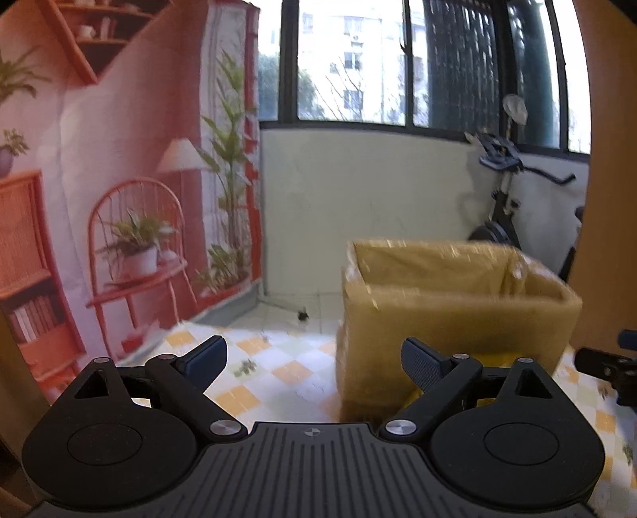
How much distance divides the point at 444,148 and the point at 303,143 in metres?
0.822

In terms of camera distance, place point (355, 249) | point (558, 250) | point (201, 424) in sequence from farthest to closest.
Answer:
point (558, 250)
point (355, 249)
point (201, 424)

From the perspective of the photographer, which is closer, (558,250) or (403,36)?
(558,250)

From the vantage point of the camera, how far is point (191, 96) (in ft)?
3.007

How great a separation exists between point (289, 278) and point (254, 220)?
488 mm

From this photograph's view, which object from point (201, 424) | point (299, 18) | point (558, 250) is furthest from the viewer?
point (299, 18)

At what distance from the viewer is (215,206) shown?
3.872 ft

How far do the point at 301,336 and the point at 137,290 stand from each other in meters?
0.671

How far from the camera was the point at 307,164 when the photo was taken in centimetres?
156.3

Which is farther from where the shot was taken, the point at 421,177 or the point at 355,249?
the point at 421,177

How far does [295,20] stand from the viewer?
134.5cm

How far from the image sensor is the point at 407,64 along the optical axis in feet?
4.745

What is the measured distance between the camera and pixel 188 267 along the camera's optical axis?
1.107 meters

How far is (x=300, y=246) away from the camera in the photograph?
1727mm

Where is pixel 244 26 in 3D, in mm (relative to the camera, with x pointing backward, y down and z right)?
(-1020, -1165, -333)

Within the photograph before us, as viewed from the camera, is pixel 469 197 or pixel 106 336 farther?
pixel 469 197

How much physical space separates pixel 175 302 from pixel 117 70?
0.880 meters

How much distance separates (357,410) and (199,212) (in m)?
1.023

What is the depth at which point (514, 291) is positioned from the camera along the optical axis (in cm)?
37.7

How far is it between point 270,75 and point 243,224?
0.979 meters

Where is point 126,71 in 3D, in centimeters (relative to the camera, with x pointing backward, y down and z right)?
(-63.6, -63.2, -59.6)

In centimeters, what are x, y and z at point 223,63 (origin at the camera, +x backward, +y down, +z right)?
(-99.8, -88.9, -39.0)

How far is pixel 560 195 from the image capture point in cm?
102.7
